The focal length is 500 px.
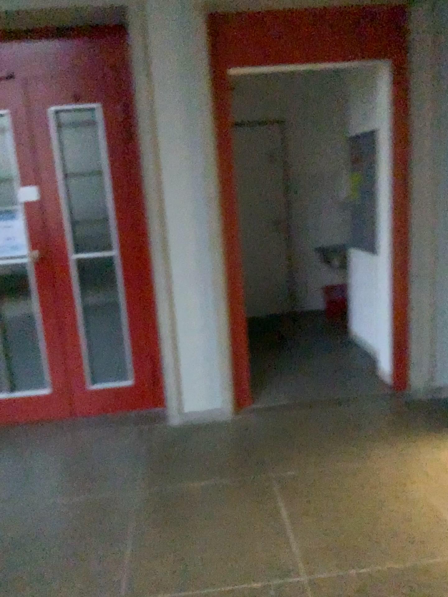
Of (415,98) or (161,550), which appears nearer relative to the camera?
(161,550)

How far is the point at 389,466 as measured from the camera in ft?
8.20

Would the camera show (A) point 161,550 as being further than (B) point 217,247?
No

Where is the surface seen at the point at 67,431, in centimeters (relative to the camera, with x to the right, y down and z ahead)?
(-98, 88, 318)

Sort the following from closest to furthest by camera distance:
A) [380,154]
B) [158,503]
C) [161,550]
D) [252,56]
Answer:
[161,550] < [158,503] < [252,56] < [380,154]

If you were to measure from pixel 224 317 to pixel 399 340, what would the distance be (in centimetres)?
118

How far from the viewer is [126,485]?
2.52m

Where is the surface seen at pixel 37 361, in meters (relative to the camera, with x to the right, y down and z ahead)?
(-1.20, 0.45, 3.27)

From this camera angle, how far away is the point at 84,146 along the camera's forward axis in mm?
3035

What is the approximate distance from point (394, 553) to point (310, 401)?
4.66 ft

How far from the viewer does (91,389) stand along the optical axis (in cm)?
333

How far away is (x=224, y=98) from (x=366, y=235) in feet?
5.62

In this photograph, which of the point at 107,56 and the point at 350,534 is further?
the point at 107,56

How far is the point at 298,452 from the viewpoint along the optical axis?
2.70 meters

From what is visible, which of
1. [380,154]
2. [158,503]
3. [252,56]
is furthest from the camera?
[380,154]

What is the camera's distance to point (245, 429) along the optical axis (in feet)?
9.88

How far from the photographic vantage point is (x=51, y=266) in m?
3.14

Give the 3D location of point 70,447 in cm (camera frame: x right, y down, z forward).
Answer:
(-90, 91, 296)

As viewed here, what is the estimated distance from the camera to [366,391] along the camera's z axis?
3402mm

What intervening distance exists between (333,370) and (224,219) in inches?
61.1

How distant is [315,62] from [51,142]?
161 cm

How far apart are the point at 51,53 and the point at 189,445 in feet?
7.82

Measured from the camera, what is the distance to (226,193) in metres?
3.00
